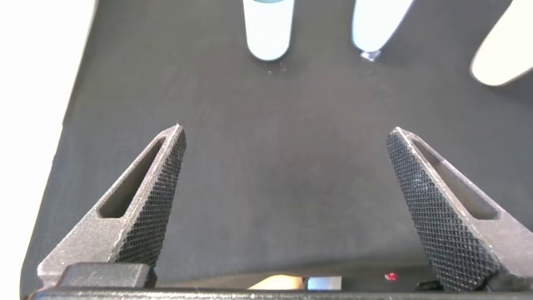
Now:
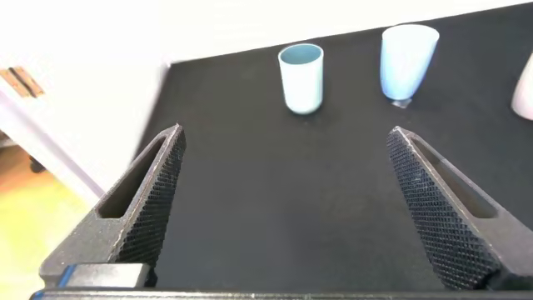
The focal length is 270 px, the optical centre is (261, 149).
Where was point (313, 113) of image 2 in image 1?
[278, 60]
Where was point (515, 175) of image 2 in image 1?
[464, 141]
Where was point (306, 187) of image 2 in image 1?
[268, 148]
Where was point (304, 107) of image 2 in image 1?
[269, 55]
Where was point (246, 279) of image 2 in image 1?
[207, 246]
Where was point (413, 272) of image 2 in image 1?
[366, 234]
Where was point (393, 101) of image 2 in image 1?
[362, 52]
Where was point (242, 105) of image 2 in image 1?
[198, 44]
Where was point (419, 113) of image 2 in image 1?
[387, 70]
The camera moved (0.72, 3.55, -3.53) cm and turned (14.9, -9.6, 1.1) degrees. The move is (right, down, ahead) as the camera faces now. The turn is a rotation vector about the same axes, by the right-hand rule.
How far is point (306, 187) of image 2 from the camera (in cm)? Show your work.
Match in image 1: (268, 148)
Lens distortion: small
Corrected for the turn = (268, 148) rotated by (-14.9, 9.6, -1.1) degrees = (316, 220)
Parallax in y = 220 - 187 = 33 px
Pixels from centre = 220 - 149 = 71 px
Depth = (focal length * move down - pixels from centre * move ahead) / parallax = (270 * 3.55 - 71 * (-3.53)) / 33 = (958.5 - (-250.63)) / 33 = 1209.13 / 33 = 36.6 cm
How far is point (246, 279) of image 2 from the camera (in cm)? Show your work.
Match in image 1: (207, 246)
Lens distortion: small
Corrected for the turn = (207, 246) rotated by (-14.9, 9.6, -1.1) degrees = (252, 333)
Parallax in y = 333 - 279 = 54 px
Pixels from centre = 333 - 149 = 184 px
Depth = (focal length * move down - pixels from centre * move ahead) / parallax = (270 * 3.55 - 184 * (-3.53)) / 54 = (958.5 - (-649.52)) / 54 = 1608.02 / 54 = 29.8 cm
